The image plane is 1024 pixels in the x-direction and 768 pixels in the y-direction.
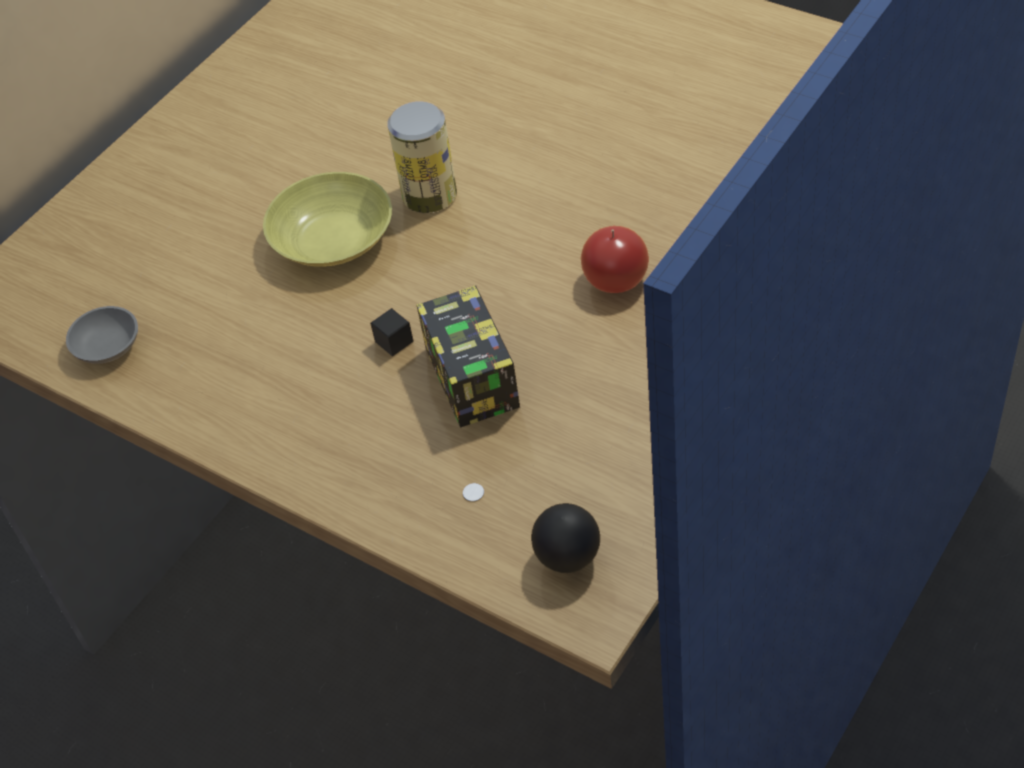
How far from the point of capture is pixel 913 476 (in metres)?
1.938

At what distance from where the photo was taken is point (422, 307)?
1.666 m

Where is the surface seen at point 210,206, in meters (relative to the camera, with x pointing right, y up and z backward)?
(-0.365, 0.215, -1.908)

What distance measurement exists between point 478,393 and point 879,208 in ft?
1.565

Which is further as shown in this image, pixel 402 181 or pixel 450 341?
pixel 402 181

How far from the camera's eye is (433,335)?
5.378 feet

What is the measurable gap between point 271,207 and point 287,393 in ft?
0.857

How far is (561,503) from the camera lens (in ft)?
4.957

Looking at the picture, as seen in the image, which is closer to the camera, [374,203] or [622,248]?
[622,248]

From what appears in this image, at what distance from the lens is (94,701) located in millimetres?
2369

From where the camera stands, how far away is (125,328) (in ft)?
5.844

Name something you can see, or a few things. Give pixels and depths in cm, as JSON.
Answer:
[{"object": "ball", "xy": [565, 538], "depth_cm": 147.5}, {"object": "bowl", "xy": [102, 334], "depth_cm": 178.2}]

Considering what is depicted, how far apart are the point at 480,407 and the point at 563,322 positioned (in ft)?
0.523

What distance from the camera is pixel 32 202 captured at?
1.952 meters

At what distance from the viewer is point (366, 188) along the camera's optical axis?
186.2 cm

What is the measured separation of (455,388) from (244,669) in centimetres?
95.2

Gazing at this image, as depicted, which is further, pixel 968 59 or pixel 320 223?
pixel 320 223

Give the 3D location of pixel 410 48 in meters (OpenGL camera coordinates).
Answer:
(-0.133, 0.441, -2.068)
